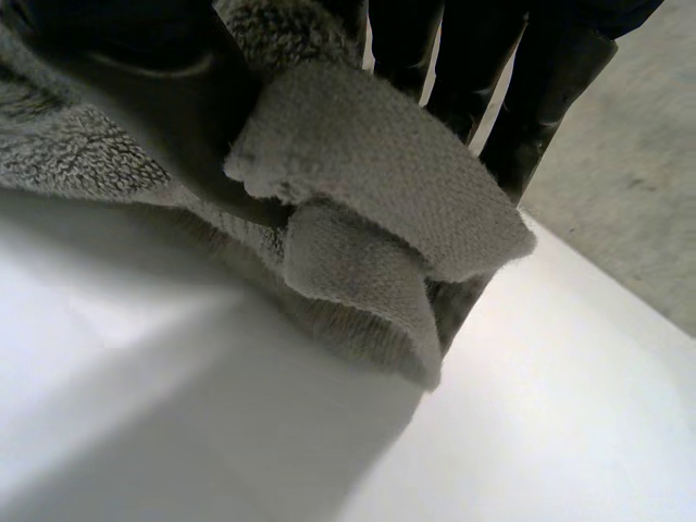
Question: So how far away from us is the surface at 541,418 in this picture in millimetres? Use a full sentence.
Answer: Looking through the camera, the surface at 541,418 is about 232mm away.

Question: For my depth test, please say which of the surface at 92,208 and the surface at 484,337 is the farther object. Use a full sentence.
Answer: In this photo, of the surface at 92,208 and the surface at 484,337, the more distant one is the surface at 484,337.

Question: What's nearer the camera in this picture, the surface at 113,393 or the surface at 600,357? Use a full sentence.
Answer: Of the surface at 600,357 and the surface at 113,393, the one nearer the lens is the surface at 113,393.

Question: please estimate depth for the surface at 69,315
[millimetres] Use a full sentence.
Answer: The surface at 69,315 lies at roughly 144mm from the camera.

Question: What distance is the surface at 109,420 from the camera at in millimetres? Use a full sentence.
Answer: From the viewpoint of this photo, the surface at 109,420 is 127mm away.

